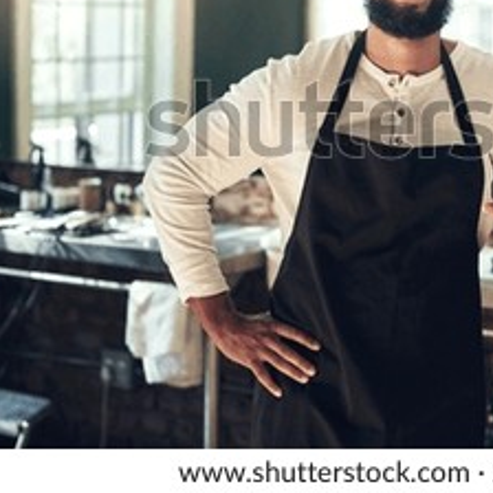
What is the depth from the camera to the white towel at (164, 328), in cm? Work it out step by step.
Opposite edges: (163, 282), (163, 385)
True size parallel to the image plane: about 26.6 cm
Size in pixels = 385 - 282 = 103 px
Focal length: about 1420 px
Distance from the camera = focal length * true size / size in pixels = 1420 * 26.6 / 103 = 366.7 cm
